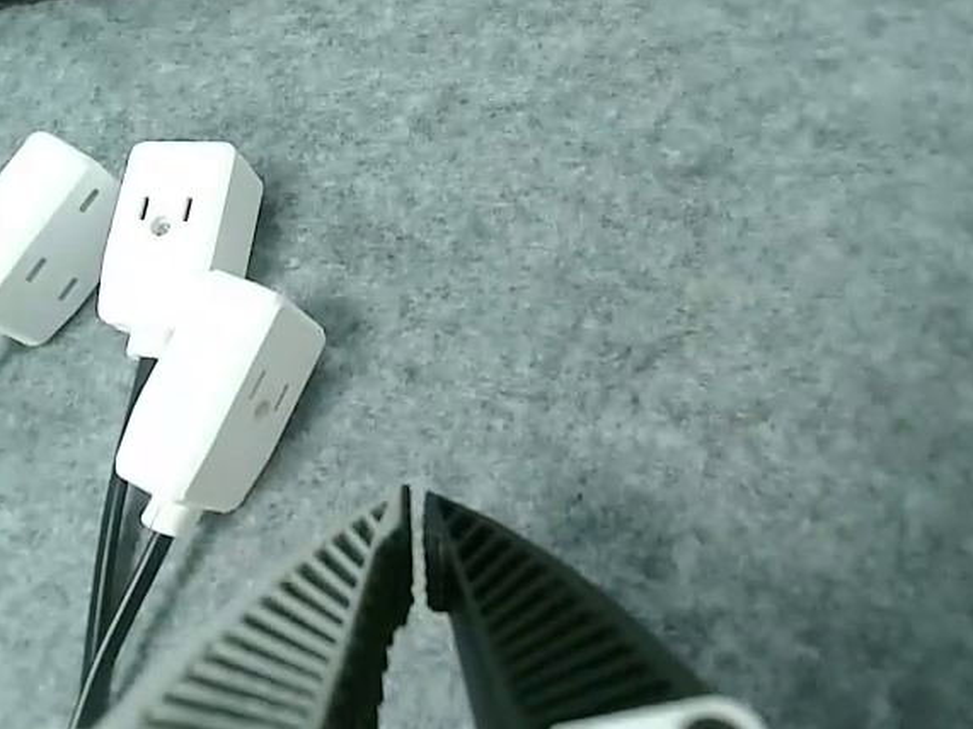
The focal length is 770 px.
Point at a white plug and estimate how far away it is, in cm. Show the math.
Position in the image: (225, 385)
Opposite edges: (161, 533), (267, 289)
Size in the image = √((267 - 161)² + (533 - 289)²) = 266 px
Physical size ≈ 5.7 cm
Distance from the camera = focal length × physical size / size in the image = 770 × 5.7 / 266 = 16.5 cm
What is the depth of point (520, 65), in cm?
21.6
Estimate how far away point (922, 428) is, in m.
0.163
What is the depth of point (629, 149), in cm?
20.0
